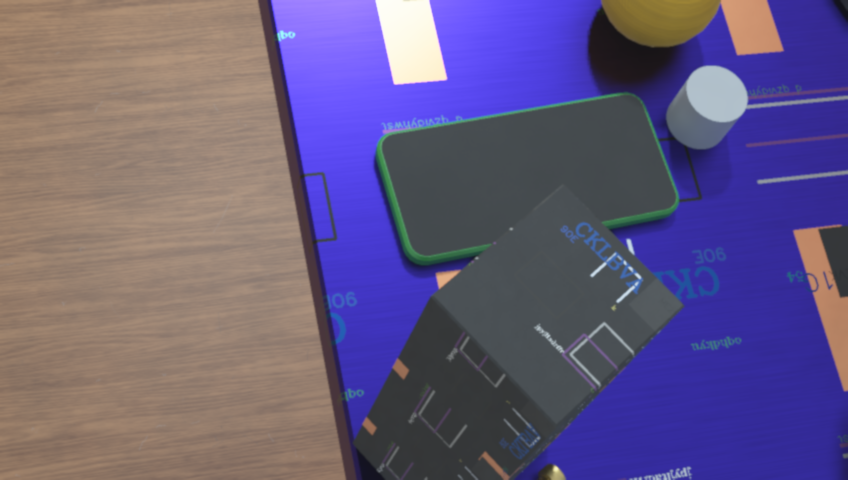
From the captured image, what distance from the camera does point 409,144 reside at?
73.3cm

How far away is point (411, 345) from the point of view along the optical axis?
0.548 meters

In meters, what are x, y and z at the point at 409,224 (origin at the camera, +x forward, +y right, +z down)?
(0.715, -0.007, -0.008)

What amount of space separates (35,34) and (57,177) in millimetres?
175

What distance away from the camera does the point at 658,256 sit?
0.744 metres

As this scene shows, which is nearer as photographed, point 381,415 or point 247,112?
point 381,415

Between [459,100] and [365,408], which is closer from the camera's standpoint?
[365,408]

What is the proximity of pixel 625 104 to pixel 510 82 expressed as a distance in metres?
0.061

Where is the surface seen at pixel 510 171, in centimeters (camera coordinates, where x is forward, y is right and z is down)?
(73.8, 4.3, -3.4)

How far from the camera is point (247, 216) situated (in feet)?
5.136

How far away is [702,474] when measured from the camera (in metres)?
0.701

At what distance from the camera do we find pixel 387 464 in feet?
2.146

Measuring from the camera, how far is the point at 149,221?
1.542 meters

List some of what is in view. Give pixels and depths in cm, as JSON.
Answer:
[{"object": "phone", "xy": [517, 168], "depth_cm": 73.9}, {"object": "cylinder", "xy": [706, 107], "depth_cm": 74.9}]

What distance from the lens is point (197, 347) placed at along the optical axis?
1.497m

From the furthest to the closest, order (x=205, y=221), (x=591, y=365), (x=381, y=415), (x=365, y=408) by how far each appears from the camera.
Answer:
(x=205, y=221)
(x=365, y=408)
(x=381, y=415)
(x=591, y=365)

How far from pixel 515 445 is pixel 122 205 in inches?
42.35

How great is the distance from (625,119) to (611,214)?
0.185 ft
